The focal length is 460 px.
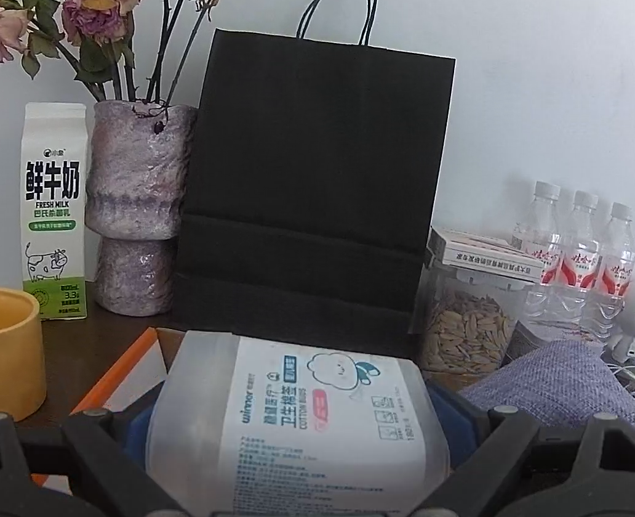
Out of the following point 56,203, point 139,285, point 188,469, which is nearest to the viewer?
point 188,469

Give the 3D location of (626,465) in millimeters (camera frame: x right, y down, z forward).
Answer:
(67, 43, 75)

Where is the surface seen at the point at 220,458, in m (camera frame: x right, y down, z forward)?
(-0.022, 0.045, 0.096)

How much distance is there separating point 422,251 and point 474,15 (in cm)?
32.2

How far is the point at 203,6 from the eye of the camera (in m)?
0.323

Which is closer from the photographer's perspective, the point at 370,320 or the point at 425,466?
the point at 425,466

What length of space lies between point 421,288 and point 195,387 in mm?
416

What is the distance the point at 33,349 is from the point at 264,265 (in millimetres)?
249

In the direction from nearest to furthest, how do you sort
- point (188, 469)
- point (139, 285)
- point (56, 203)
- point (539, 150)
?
point (188, 469) → point (56, 203) → point (139, 285) → point (539, 150)

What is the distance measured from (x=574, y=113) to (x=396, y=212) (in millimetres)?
314

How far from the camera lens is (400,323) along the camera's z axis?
0.474 m

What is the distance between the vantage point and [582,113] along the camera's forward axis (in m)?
0.523

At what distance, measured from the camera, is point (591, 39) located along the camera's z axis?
0.499 metres

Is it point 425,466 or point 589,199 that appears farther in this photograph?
point 589,199

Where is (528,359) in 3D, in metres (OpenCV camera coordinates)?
(0.111, 0.052, 0.219)

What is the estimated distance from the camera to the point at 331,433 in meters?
0.103

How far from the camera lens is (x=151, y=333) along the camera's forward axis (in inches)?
12.12

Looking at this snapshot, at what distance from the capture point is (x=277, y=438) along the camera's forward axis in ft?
0.328

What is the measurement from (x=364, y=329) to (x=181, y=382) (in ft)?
1.238

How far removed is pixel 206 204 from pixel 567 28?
52.3 centimetres

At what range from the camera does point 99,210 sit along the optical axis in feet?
1.492

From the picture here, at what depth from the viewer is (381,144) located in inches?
17.39

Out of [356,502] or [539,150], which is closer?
[356,502]
